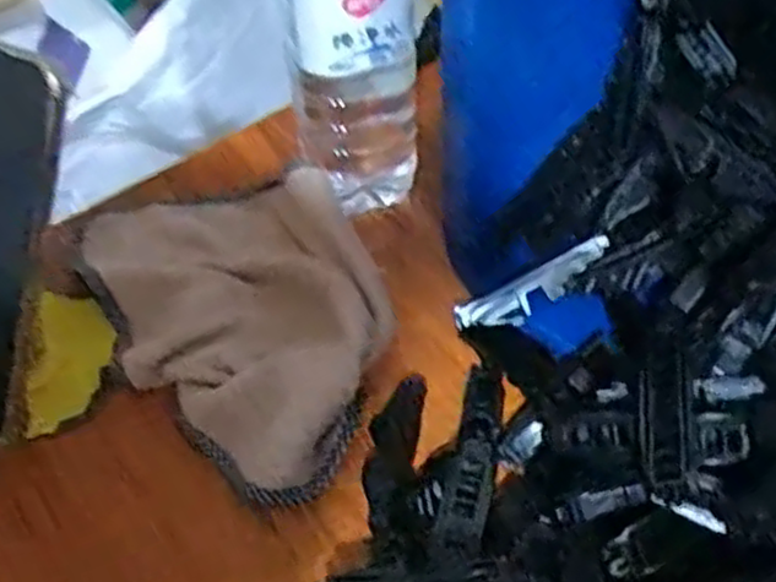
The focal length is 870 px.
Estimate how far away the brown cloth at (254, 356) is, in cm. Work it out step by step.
Endpoints: (164, 203), (298, 505)
Actual span ≈ 16.6 cm
Apparent span = √((298 − 164)² + (505 − 203)²) = 330 px
Distance from the camera = focal length × actual span / apparent span = 870 × 16.6 / 330 = 43.8 cm
